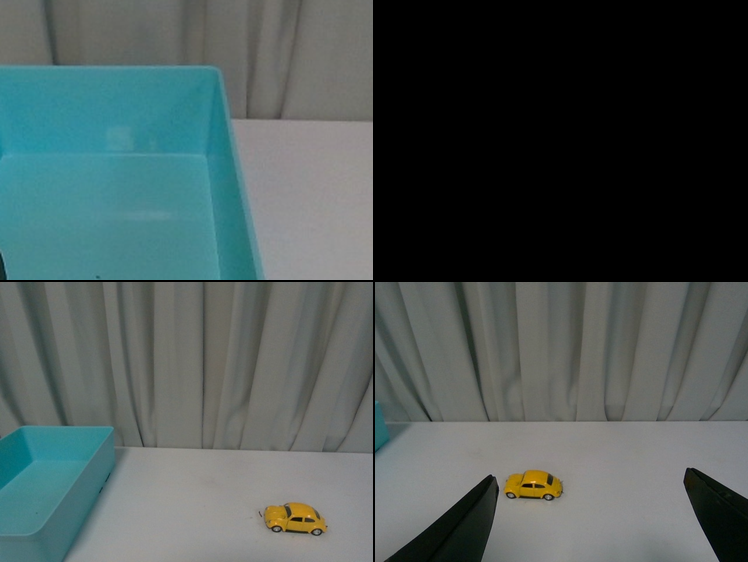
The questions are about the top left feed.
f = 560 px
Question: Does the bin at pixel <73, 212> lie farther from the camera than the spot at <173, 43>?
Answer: No.

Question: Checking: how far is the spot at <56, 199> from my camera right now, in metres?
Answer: 0.518 m, roughly.

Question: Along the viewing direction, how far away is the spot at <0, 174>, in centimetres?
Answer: I'd estimate 55.3 cm.

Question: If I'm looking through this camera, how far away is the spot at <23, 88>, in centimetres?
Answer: Somewhere near 55.2 cm.

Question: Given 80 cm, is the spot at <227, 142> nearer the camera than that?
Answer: Yes.

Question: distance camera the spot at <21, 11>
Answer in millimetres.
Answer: That's 569 mm.

